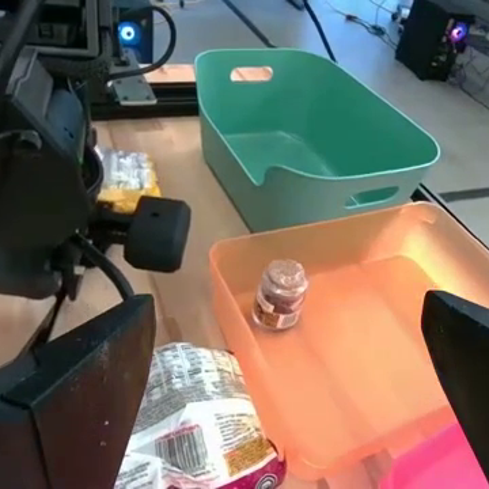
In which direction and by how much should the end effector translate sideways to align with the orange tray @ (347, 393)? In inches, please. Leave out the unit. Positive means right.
+2.4
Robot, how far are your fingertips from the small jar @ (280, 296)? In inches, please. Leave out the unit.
9.8
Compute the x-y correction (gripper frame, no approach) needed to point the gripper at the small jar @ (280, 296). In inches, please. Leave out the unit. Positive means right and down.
[+0.3, +4.4]
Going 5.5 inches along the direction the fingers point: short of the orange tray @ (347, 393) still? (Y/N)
Y.
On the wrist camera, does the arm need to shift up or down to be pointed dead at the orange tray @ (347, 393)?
down
